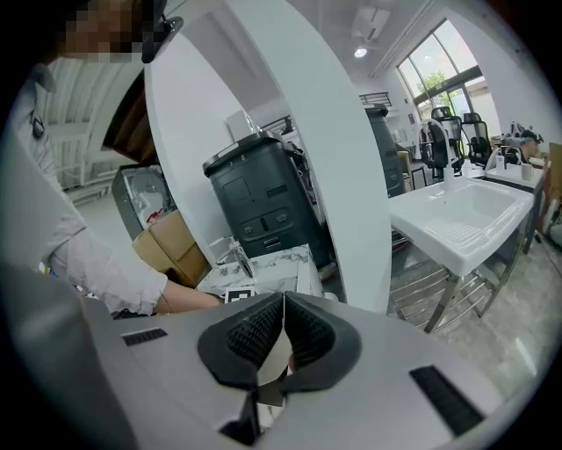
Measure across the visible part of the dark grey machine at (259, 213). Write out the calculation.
Real size ≈ 53.5 cm
Edge pixels: (231, 227), (305, 191)
Size in the image = √((305 - 231)² + (227 - 191)²) = 82 px
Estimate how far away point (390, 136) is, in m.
0.635
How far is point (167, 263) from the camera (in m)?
0.695
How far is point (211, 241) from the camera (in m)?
0.892
